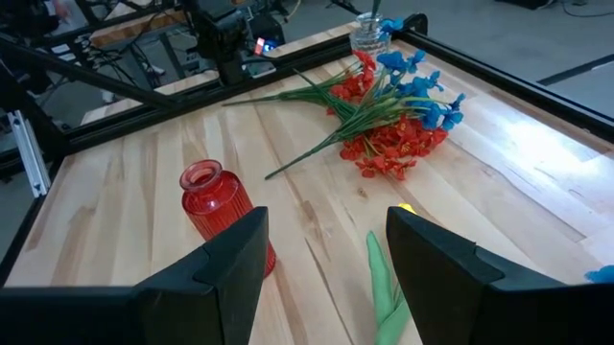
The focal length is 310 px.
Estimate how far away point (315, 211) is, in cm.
36.6
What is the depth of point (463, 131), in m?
0.414
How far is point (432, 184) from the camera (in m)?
0.358
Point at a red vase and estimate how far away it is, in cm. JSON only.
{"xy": [216, 202], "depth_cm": 24.6}
